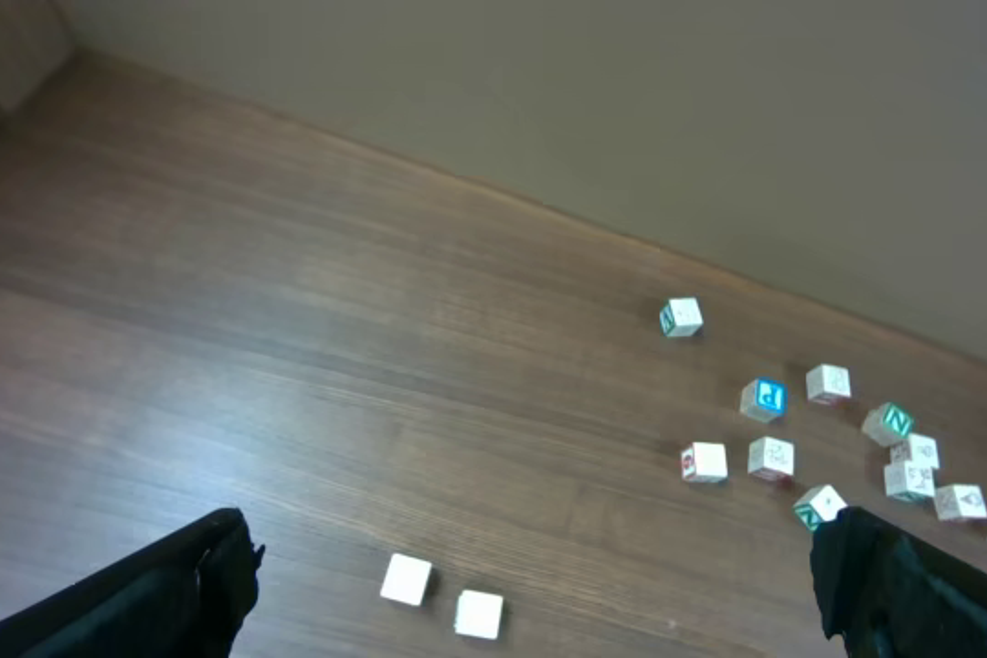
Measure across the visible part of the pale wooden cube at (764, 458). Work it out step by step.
Real span ≈ 4.0 cm
Edge pixels: (748, 458), (794, 458)
Span in pixels = 794 − 748 = 46 px
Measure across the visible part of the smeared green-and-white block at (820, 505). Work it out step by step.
Real span ≈ 4.0 cm
Edge pixels: (803, 520), (836, 492)
Span in pixels = √((836 − 803)² + (520 − 492)²) = 43 px
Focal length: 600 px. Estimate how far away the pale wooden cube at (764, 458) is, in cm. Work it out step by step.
Depth = focal length × real span ÷ span in pixels = 600 × 4.0 ÷ 46 = 52.2 cm
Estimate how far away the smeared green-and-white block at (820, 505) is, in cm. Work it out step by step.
Depth = focal length × real span ÷ span in pixels = 600 × 4.0 ÷ 43 = 55.8 cm
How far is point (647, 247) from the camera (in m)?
0.661
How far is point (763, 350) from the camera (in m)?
0.630
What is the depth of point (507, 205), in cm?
64.9
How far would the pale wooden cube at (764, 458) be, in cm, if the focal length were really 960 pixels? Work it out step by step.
Depth = focal length × real span ÷ span in pixels = 960 × 4.0 ÷ 46 = 83.5 cm
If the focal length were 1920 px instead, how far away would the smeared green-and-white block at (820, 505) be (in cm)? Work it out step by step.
Depth = focal length × real span ÷ span in pixels = 1920 × 4.0 ÷ 43 = 178.6 cm
